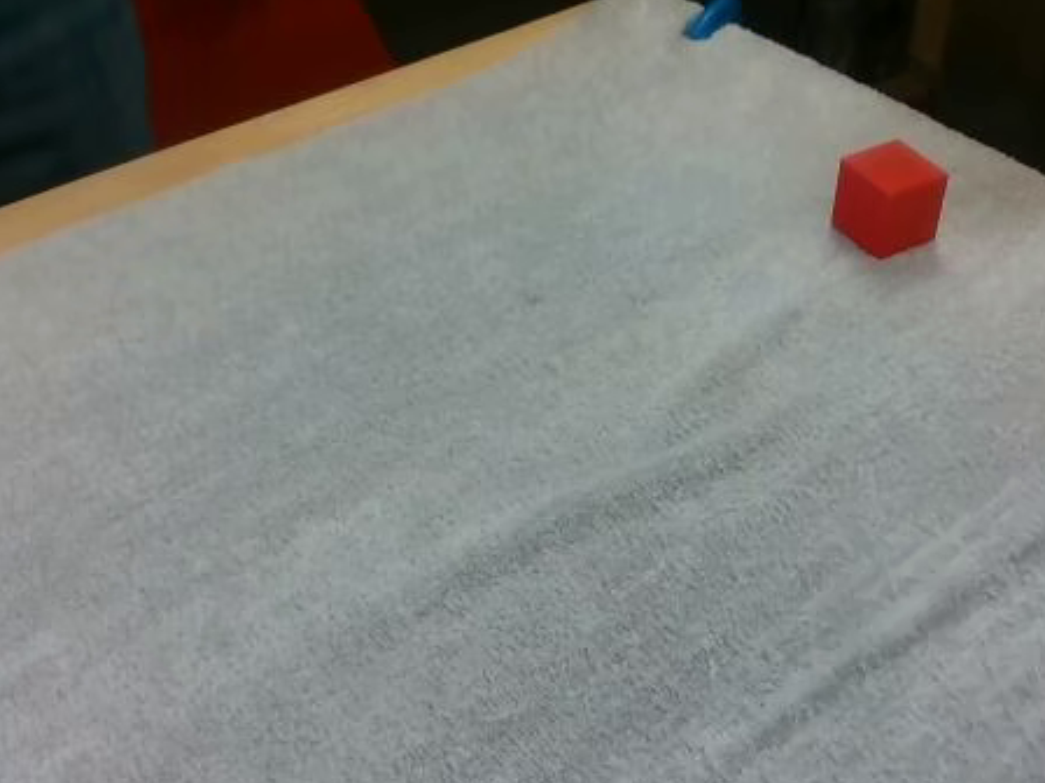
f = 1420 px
I'm curious how wide the red cube is. (Unit: mm) Just the number. 52
